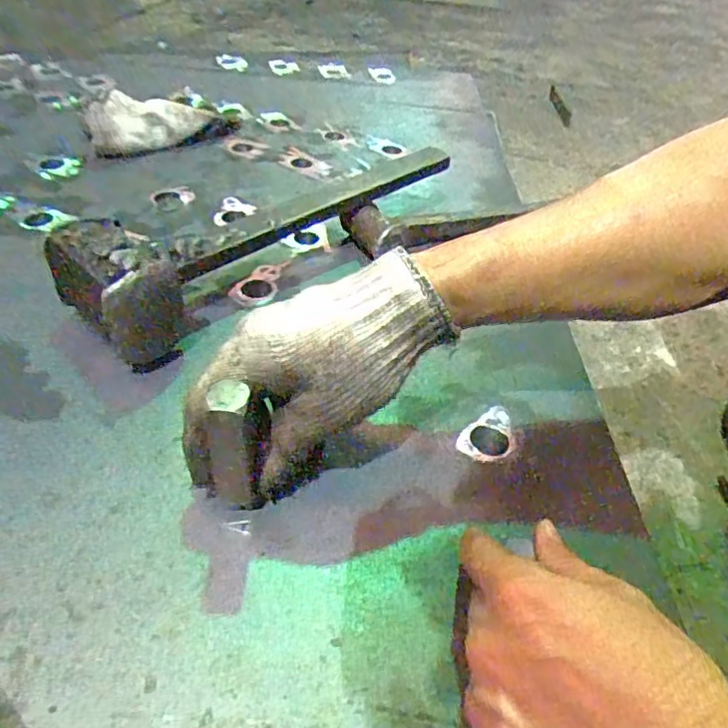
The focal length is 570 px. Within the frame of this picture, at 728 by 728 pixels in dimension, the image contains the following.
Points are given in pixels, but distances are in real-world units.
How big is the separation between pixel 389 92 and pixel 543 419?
0.624 metres

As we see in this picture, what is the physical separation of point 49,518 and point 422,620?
0.198m

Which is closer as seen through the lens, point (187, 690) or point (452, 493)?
point (187, 690)

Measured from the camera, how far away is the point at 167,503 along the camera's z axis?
0.308 m

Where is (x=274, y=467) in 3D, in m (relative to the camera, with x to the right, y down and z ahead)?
(-0.046, 0.054, 0.295)

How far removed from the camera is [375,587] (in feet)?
0.925

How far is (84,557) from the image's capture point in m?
0.283

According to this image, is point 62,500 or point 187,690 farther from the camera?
point 62,500

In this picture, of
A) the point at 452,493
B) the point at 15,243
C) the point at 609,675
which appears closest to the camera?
the point at 609,675

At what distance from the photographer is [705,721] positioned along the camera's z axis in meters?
0.170

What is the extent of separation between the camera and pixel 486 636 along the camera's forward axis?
8.24 inches

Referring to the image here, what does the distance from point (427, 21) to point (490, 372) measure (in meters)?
1.732

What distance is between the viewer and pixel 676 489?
20.95 inches

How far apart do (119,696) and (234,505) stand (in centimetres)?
10.1

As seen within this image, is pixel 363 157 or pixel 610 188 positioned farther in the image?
pixel 363 157

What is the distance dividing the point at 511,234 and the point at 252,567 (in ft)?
0.705

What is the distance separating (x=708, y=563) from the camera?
47.5 centimetres

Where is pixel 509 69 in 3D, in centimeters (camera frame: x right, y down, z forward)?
(38.4, -77.9, 150.3)

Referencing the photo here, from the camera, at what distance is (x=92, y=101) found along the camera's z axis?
0.577 m

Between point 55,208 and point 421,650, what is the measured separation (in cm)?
48.3

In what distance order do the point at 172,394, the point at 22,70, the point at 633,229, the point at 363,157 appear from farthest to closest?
the point at 22,70, the point at 363,157, the point at 172,394, the point at 633,229

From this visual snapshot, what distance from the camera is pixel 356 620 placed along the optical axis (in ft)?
0.885

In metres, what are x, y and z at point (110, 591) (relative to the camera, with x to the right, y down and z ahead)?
(-0.121, 0.109, 0.272)
